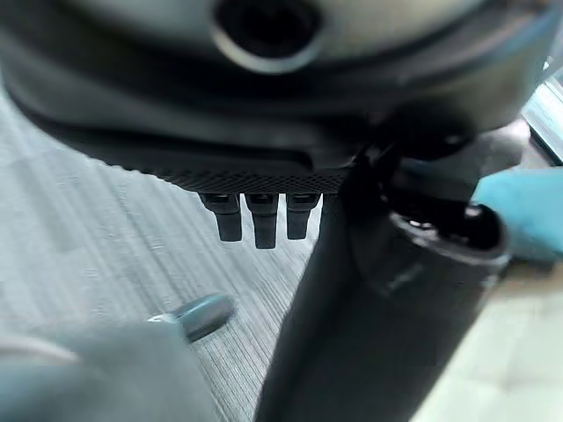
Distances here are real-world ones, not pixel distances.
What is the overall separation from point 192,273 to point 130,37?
591 mm

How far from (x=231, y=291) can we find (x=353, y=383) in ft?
1.76

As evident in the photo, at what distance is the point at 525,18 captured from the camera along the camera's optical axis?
1.67 inches

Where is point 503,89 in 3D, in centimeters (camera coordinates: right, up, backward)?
(4.2, 2.7, -5.4)

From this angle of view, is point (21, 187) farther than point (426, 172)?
Yes

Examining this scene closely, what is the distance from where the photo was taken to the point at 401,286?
64 mm

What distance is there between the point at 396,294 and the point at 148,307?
0.60 meters

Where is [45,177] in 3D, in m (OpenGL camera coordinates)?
(-0.575, 0.102, -0.615)

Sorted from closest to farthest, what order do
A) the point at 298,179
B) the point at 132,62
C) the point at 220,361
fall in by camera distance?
the point at 132,62 < the point at 298,179 < the point at 220,361

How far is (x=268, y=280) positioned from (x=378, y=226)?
0.56 metres

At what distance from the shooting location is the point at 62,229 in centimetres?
58.0

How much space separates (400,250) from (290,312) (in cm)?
4.9

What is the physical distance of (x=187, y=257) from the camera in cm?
59.6

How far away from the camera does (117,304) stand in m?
0.54

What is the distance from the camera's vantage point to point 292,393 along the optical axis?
0.09m

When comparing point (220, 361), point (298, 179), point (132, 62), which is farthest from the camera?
point (220, 361)

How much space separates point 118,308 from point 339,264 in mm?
607

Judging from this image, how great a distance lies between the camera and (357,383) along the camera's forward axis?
79 millimetres

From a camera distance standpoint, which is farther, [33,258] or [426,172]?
[33,258]

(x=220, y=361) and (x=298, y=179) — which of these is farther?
(x=220, y=361)

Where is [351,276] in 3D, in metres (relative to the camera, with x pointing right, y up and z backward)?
(0.015, -0.014, -0.069)

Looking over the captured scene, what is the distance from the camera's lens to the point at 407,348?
0.07m

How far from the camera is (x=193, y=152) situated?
6.6cm
